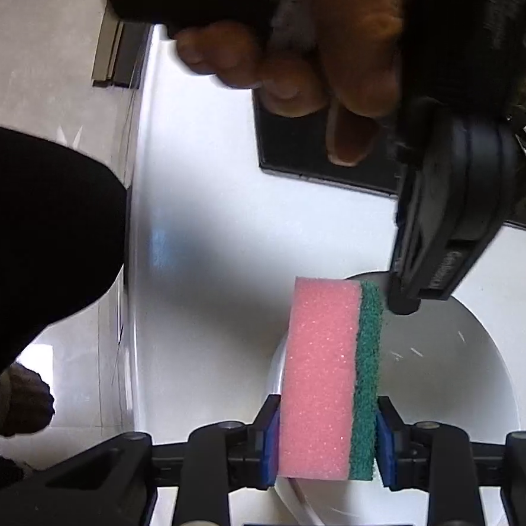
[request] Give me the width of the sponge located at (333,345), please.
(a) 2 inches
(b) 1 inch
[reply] b
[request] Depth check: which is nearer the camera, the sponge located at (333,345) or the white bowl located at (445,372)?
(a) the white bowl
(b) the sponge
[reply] b
